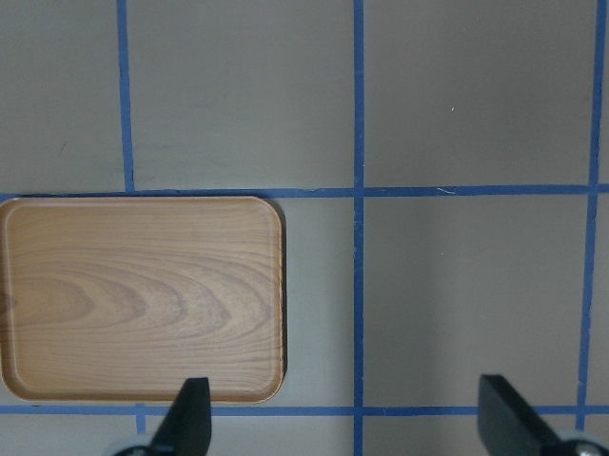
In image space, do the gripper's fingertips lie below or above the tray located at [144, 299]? below
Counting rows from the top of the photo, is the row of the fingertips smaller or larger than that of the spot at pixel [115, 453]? smaller
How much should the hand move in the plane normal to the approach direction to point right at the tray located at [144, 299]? left by 19 centimeters and down by 5 centimeters
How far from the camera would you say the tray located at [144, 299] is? 48 centimeters
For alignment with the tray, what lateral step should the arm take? left by 19 centimeters
